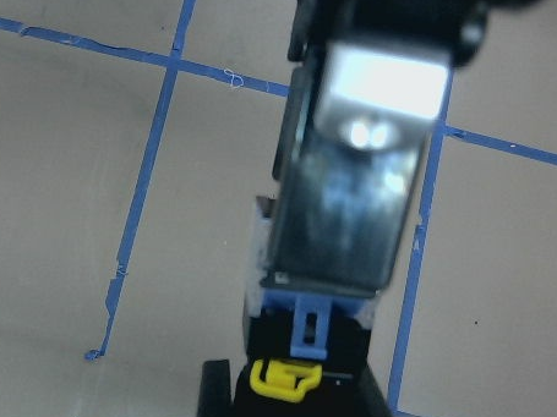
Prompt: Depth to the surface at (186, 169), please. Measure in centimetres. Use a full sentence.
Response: Looking through the camera, the surface at (186, 169) is about 46.1 cm away.

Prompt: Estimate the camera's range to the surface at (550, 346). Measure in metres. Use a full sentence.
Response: Along the camera's viewing axis, the surface at (550, 346) is 0.490 m out.

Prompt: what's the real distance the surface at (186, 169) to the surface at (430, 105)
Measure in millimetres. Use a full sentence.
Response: distance from the surface at (186, 169) to the surface at (430, 105) is roughly 350 mm

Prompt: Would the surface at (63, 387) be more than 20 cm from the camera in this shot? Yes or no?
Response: yes

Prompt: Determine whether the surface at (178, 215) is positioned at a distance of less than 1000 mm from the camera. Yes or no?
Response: yes

